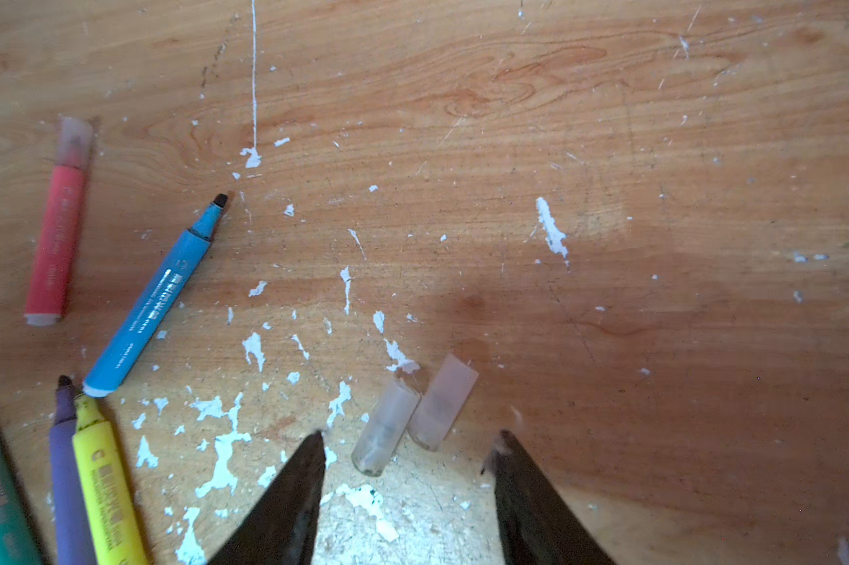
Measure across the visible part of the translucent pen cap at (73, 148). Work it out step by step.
True span ≈ 3.4 cm
Opposite edges: (70, 166), (78, 119)
Apparent span = √((78 − 70)² + (166 − 119)²) = 48 px
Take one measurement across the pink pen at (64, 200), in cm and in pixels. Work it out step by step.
True span ≈ 13.6 cm
Opposite edges: (41, 326), (80, 120)
Apparent span = √((80 − 41)² + (326 − 120)²) = 210 px
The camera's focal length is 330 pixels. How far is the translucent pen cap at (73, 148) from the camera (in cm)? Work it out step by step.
Depth = focal length × true span / apparent span = 330 × 3.4 / 48 = 23.4 cm
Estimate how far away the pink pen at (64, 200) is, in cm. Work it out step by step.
Depth = focal length × true span / apparent span = 330 × 13.6 / 210 = 21.4 cm
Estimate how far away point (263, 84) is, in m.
0.214
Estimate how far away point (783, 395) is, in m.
0.122
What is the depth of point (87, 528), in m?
0.166
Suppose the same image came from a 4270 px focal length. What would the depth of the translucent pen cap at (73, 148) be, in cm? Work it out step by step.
Depth = focal length × true span / apparent span = 4270 × 3.4 / 48 = 302.5 cm
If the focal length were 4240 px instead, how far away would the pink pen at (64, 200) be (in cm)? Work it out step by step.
Depth = focal length × true span / apparent span = 4240 × 13.6 / 210 = 274.6 cm
